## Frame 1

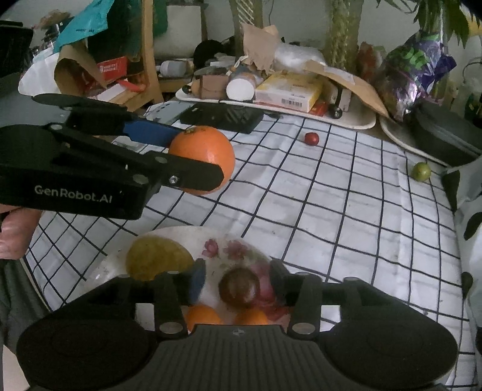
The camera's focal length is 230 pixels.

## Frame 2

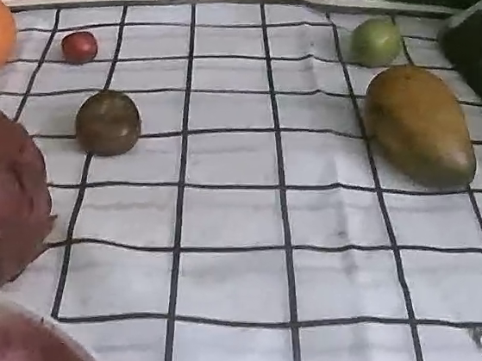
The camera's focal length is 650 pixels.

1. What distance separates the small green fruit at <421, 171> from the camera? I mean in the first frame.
0.239m
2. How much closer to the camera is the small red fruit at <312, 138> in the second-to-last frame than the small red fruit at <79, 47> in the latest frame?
0.064m
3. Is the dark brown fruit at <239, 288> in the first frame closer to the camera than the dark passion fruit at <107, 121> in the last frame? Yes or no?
yes
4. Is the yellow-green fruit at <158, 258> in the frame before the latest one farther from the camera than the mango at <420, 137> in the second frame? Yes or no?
no
